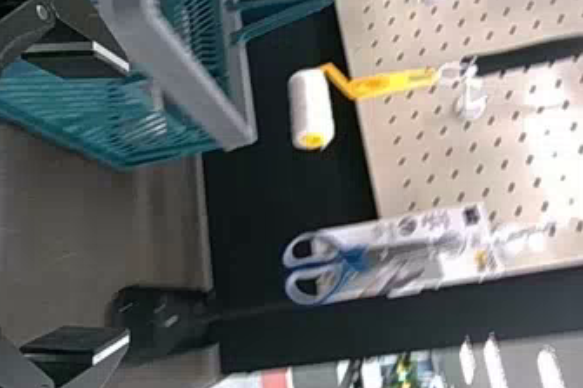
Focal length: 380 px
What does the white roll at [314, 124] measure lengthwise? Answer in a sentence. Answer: In real life, the white roll at [314, 124] is about 89 mm long.
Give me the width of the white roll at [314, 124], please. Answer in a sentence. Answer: To fit around the white roll at [314, 124], the fingers should spread 44 mm.
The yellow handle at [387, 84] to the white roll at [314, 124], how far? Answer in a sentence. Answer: Measured point to point, the yellow handle at [387, 84] and the white roll at [314, 124] are 89 mm apart.
